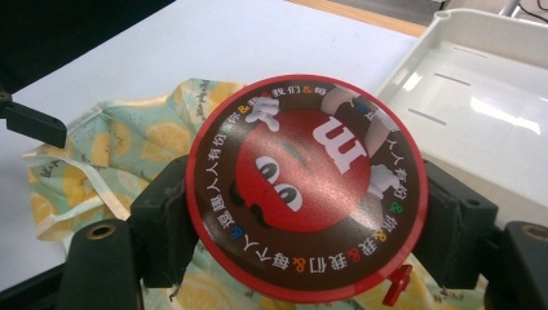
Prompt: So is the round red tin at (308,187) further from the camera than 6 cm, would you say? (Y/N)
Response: Y.

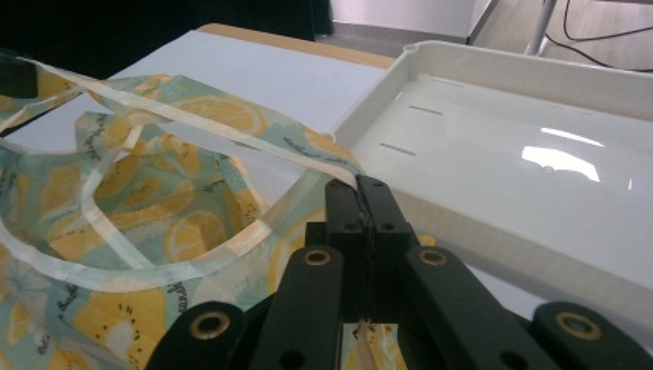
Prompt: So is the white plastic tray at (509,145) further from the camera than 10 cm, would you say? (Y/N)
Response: Y.

